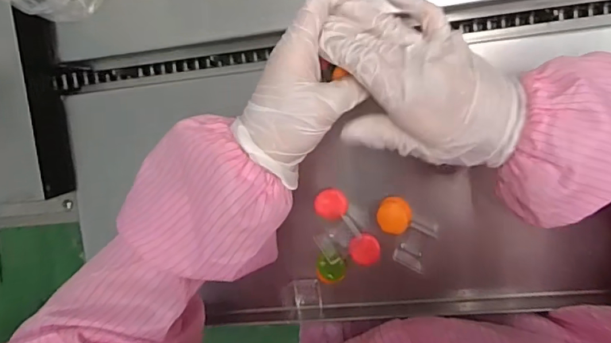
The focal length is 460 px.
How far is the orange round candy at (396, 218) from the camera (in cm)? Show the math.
Opposite edges: (394, 196), (394, 235)
Actual span: about 3.5 cm
Span in pixels = 235 - 196 = 39 px
Distance = focal length * actual span / span in pixels = 460 * 3.5 / 39 = 41.3 cm
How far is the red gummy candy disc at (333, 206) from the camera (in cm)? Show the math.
Opposite edges: (313, 204), (348, 204)
Actual span: about 3.2 cm
Span in pixels = 348 - 313 = 35 px
Distance = focal length * actual span / span in pixels = 460 * 3.2 / 35 = 42.1 cm
